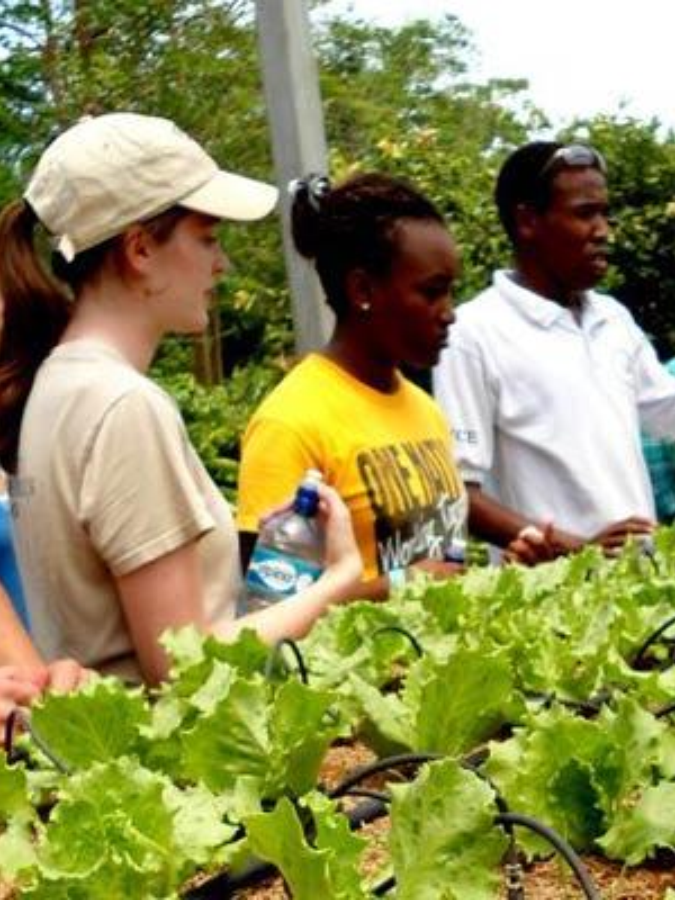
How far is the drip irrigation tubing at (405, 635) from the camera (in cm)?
202.7
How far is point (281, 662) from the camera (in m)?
1.799
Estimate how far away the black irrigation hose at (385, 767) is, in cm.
137.8
